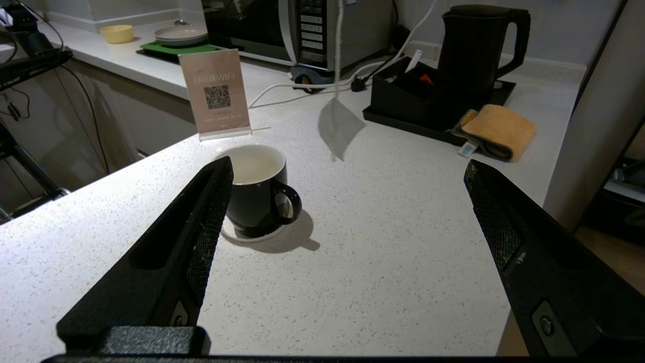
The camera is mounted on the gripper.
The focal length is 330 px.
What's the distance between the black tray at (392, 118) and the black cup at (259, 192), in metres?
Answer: 0.377m.
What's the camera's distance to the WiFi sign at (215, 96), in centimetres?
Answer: 59.7cm.
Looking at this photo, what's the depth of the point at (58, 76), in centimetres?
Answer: 132.3cm.
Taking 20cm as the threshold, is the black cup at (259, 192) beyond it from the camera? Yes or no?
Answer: Yes.
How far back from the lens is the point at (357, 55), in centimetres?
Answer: 91.0cm.
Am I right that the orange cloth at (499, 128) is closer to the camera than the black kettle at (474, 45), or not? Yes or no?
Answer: Yes.
